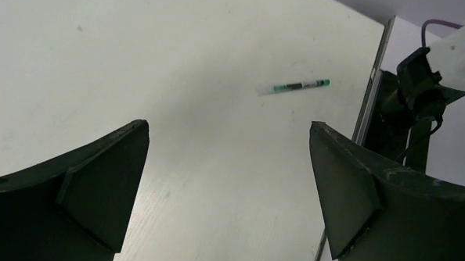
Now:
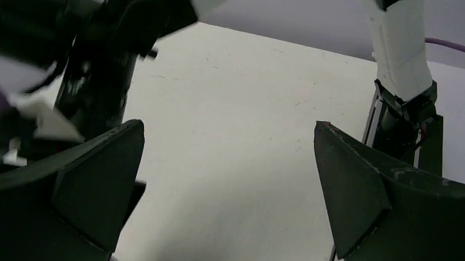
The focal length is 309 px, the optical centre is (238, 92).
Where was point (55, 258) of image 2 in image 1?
on the gripper
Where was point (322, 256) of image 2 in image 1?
[310, 250]
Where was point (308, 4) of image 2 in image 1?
out of view
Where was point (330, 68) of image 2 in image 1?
[331, 21]
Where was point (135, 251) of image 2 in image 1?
hidden
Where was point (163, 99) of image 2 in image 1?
[132, 31]
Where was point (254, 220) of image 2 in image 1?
[241, 205]
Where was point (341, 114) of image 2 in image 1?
[339, 83]
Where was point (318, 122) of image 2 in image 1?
on the gripper
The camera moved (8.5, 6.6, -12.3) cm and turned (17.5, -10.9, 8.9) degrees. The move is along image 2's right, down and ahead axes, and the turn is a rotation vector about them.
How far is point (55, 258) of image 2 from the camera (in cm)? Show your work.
In image 1: it moves with the camera, so can't triangulate
Estimated depth ≈ 8.1 cm
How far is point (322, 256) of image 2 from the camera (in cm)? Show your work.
In image 1: (310, 250)
Lens distortion: small
With the camera's turn undone = (310, 250) rotated by (-17.5, 10.9, -8.9) degrees = (446, 394)
Parallax in y = 394 - 256 = 138 px
Pixels from centre = 394 - 92 = 302 px
Depth = (focal length · move down - pixels from centre · move ahead) / parallax = (309 · 6.6 - 302 · (-12.3)) / 138 = (2039.4 - (-3714.6)) / 138 = 5754 / 138 = 41.7 cm
